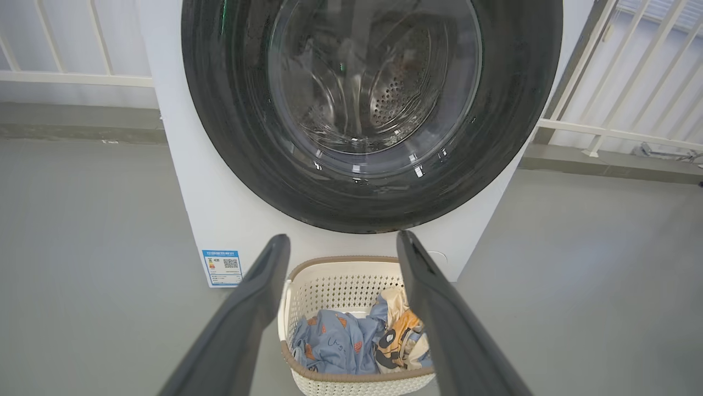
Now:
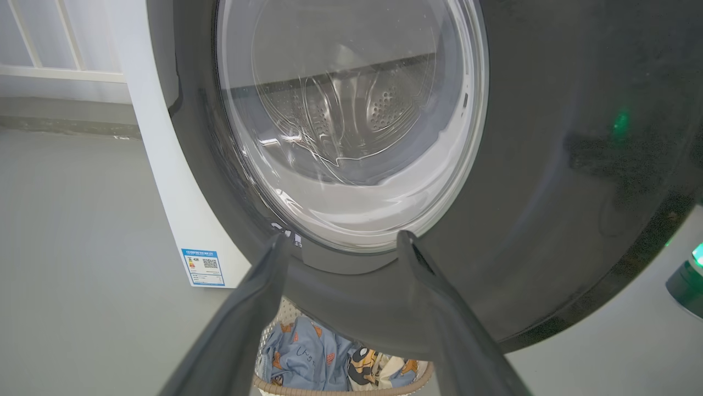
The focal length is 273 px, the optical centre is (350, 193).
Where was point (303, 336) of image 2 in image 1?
[330, 327]
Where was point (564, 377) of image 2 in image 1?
[568, 348]
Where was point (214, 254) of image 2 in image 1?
[235, 253]
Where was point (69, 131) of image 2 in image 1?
[53, 137]
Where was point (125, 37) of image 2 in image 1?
[154, 39]
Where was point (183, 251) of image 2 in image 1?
[204, 252]
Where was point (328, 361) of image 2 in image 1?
[356, 349]
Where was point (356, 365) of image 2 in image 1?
[384, 351]
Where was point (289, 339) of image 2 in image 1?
[316, 331]
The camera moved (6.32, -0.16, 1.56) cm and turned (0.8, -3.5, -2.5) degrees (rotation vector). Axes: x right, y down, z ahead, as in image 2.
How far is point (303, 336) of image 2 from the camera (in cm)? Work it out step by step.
In image 1: (330, 327)
Lens distortion: small
With the camera's turn undone = (330, 327) rotated by (-0.8, 3.5, 2.5) degrees = (341, 331)
Disparity in x = 341 − 303 = 38 px
Pixels from centre = 341 − 350 = -9 px
Depth = (focal length × move right − pixels from centre × move ahead) ÷ disparity = (273 × 6.32 − (-9) × 1.56) ÷ 38 = (1725.36 − (-14.04)) ÷ 38 = 1739.4 ÷ 38 = 45.8 cm
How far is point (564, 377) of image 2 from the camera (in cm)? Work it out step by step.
In image 1: (568, 348)
Lens distortion: too large to triangulate
Depth by eye ≈ 50.5 cm
